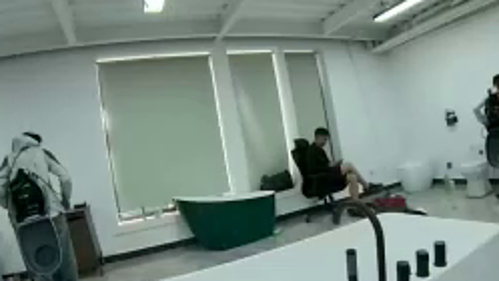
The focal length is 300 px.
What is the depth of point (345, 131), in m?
4.81
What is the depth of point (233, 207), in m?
3.38
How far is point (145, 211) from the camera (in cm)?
383.7
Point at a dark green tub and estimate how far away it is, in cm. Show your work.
Pixel: (223, 213)
Opposite edges: (186, 224), (274, 218)
Apparent size = √((274 - 186)² + (224 - 218)²) = 88 px
Real size ≈ 106.1 cm
Distance = focal length · real size / apparent size = 300 · 106.1 / 88 = 361.7 cm
